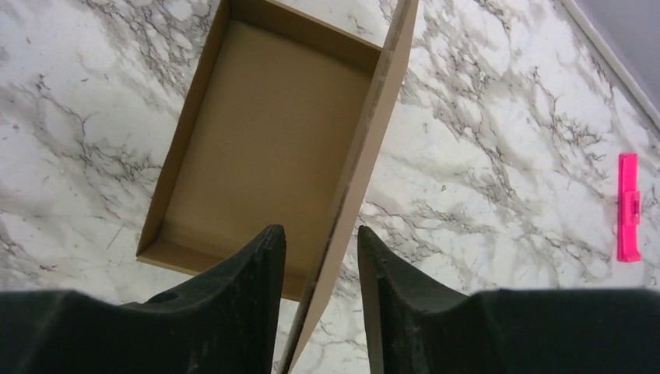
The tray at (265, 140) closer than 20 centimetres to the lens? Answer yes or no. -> No.
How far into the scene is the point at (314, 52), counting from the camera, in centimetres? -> Somewhere near 37.4 centimetres.
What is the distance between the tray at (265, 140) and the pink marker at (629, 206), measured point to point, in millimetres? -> Estimated: 523 millimetres.
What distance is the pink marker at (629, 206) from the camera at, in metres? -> It's 0.484 metres away.
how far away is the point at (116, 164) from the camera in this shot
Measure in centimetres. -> 33.8 centimetres, roughly.
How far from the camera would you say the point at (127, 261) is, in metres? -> Estimated at 0.347 metres.
